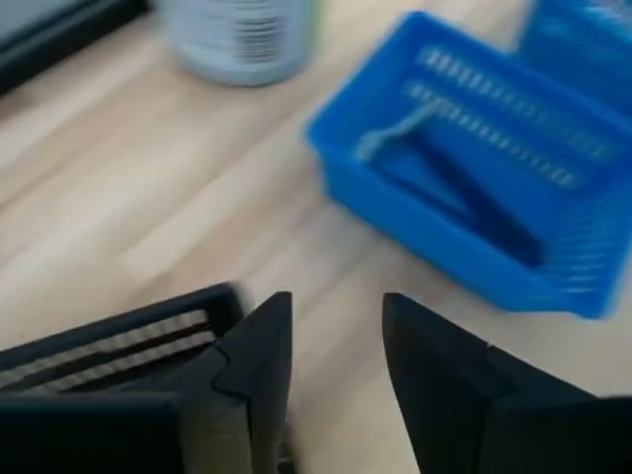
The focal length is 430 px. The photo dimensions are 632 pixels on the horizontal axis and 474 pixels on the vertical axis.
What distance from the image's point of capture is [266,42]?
0.24 metres

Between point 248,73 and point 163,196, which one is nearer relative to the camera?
point 163,196

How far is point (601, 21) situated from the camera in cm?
25.3

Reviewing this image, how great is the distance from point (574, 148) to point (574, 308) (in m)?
0.11

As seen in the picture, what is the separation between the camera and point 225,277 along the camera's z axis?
8.90 inches

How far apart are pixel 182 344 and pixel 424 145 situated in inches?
7.22

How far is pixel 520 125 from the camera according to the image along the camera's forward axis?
25.2cm

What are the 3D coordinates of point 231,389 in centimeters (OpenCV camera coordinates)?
(-1.2, 2.2, 6.1)

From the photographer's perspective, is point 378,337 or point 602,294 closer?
point 602,294

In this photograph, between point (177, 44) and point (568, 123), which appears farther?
point (177, 44)

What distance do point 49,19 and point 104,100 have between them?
61mm

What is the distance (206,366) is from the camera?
0.07 meters

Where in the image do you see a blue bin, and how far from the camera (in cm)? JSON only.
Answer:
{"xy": [495, 173], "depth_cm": 26.9}

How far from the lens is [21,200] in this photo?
22.9 cm

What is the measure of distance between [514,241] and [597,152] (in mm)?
65

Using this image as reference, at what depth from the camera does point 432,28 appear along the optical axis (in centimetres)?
23.9

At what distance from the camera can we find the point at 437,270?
0.24 metres

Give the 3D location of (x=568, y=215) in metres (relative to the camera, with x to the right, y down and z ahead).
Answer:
(0.150, -0.013, 0.258)
